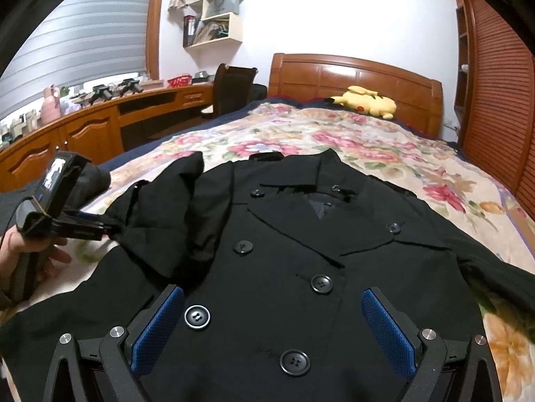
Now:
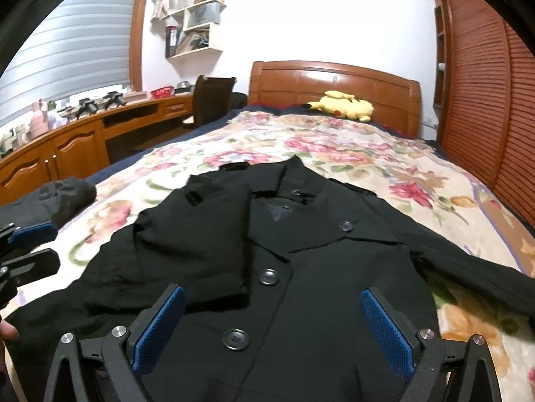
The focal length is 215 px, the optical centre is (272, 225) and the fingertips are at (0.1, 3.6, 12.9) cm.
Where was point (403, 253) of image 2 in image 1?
[451, 260]
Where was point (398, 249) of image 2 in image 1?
[446, 256]
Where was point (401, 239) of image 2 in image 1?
[448, 244]
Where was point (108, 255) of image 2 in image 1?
[121, 252]
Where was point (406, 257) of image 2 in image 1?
[454, 264]
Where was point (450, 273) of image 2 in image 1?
[497, 283]
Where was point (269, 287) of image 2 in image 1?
[322, 296]
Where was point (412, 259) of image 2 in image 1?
[460, 267]
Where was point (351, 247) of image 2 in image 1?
[401, 251]
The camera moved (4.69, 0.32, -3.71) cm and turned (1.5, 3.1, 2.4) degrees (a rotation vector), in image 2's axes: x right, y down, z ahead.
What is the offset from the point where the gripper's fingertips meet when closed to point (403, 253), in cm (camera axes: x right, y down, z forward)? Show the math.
Same point in image 1: (451, 260)
Lens distortion: too large to triangulate
Estimated depth ≈ 25.9 cm
Right of the camera ≈ 18.3 cm
Down from the camera ≈ 4.0 cm
From the fingertips = (right, down, depth) - fingertips = (18.3, 4.0, 25.9) - (0.1, 3.6, 12.9) = (18.2, 0.4, 13.0) cm
If I closed now, would that point be between the fingertips? no
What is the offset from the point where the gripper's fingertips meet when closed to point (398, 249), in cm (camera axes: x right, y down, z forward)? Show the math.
Same point in image 1: (446, 256)
Lens distortion: too large to triangulate
Estimated depth ≈ 26.8 cm
Right of the camera ≈ 17.9 cm
Down from the camera ≈ 3.5 cm
From the fingertips = (right, down, depth) - fingertips = (17.9, 3.5, 26.8) - (0.1, 3.6, 12.9) = (17.8, -0.1, 13.9) cm
If I closed now, would that point be between the fingertips? no
